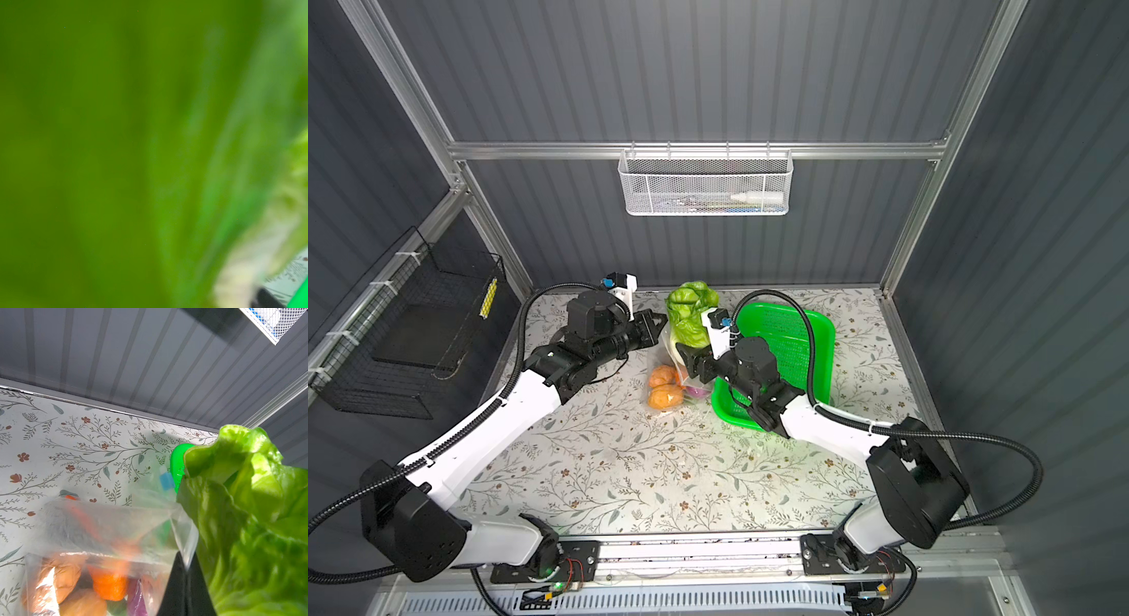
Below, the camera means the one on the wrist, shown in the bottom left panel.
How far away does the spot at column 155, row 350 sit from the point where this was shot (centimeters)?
41.8 cm
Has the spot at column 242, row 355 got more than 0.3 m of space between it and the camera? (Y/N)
Y
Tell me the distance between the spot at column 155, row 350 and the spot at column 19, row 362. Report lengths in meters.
0.288 m
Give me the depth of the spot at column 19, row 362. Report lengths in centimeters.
41.9 cm
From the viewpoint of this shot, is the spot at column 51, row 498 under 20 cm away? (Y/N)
N
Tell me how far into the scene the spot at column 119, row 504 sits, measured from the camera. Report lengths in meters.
0.396 m
